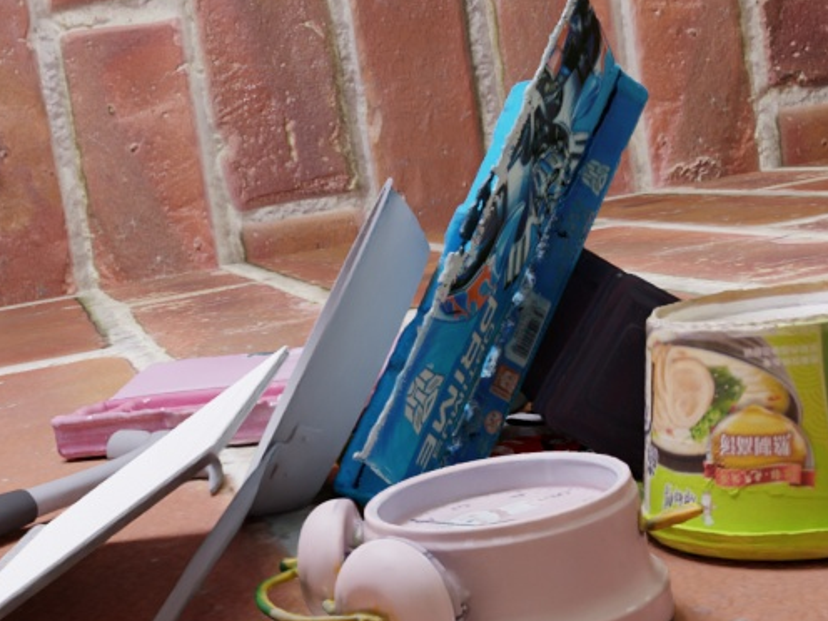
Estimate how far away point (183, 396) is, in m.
1.091
